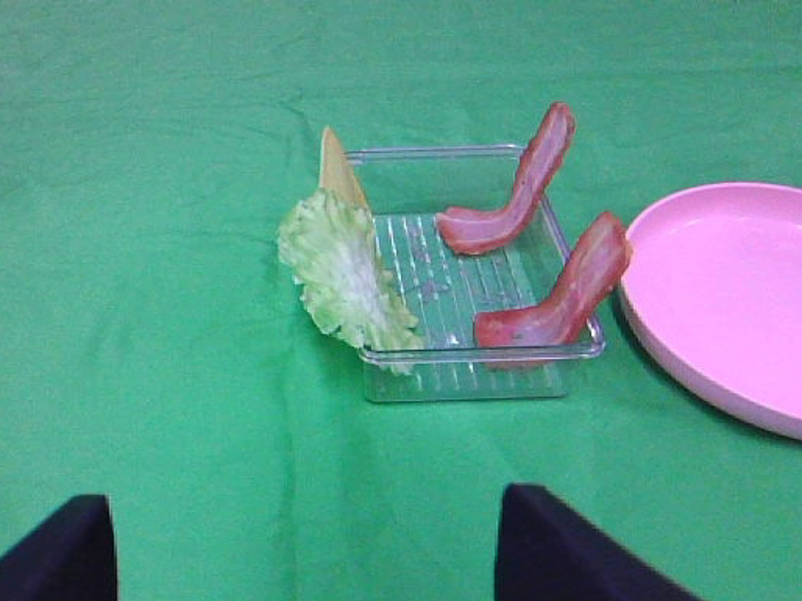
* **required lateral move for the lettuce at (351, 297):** right
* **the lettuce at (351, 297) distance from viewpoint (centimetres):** 42.9
